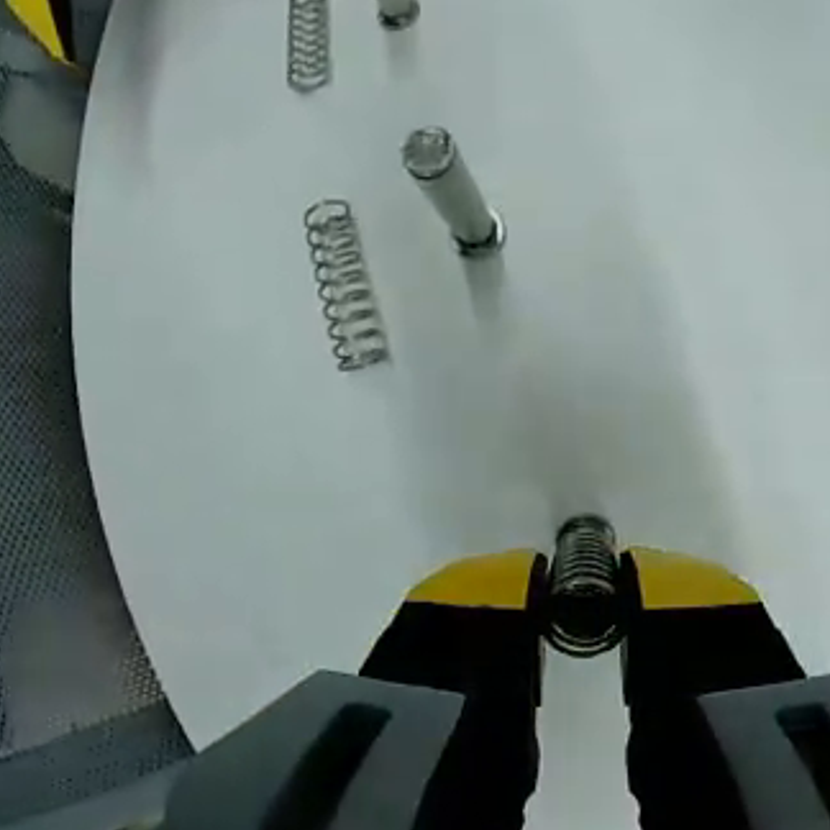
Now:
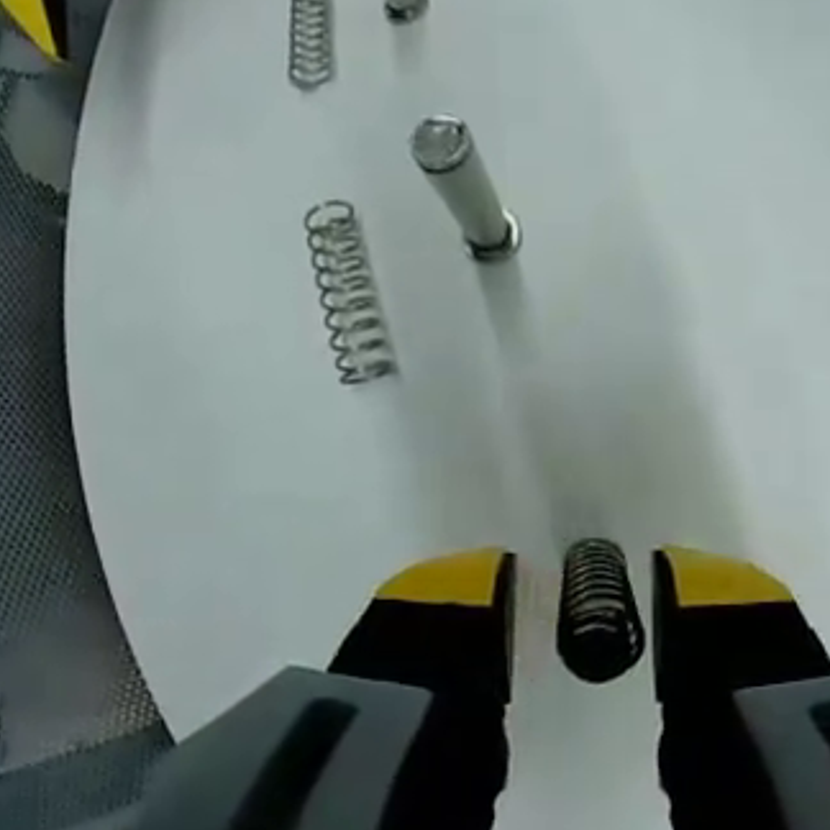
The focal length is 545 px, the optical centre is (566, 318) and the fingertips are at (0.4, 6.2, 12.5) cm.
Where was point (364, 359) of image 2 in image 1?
[359, 347]
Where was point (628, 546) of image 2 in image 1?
[619, 531]
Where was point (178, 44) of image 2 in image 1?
[179, 47]
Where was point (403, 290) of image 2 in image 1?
[396, 283]
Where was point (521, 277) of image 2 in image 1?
[506, 272]
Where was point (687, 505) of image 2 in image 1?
[676, 492]
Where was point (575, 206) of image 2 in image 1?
[557, 205]
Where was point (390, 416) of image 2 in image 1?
[385, 401]
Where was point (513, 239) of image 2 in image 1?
[498, 236]
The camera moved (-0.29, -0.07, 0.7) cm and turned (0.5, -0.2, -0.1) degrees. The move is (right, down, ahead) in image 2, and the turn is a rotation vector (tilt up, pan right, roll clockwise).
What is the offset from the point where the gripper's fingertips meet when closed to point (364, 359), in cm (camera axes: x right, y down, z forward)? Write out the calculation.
In image 1: (359, 347)
Lens distortion: small
Corrected for the turn = (359, 347) rotated by (-0.5, 0.2, 0.1) degrees = (361, 351)
Disparity in y = 351 - 359 = -8 px, too small to triangulate
Depth ~ 14.6 cm
Right of the camera ~ -5.7 cm
Down from the camera ~ 1.2 cm
Offset = (right, down, depth) - fingertips = (-5.7, 1.2, 14.6) - (0.4, 6.2, 12.5) = (-6.1, -5.0, 2.1) cm
Between the fingers? no
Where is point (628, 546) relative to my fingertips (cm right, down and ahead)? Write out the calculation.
In image 1: (619, 531)
Lens distortion: too large to triangulate
Depth ~ 13.4 cm
Right of the camera ~ 1.6 cm
Down from the camera ~ 6.0 cm
Offset = (right, down, depth) - fingertips = (1.6, 6.0, 13.4) - (0.4, 6.2, 12.5) = (1.2, -0.2, 0.9) cm
Between the fingers? maybe
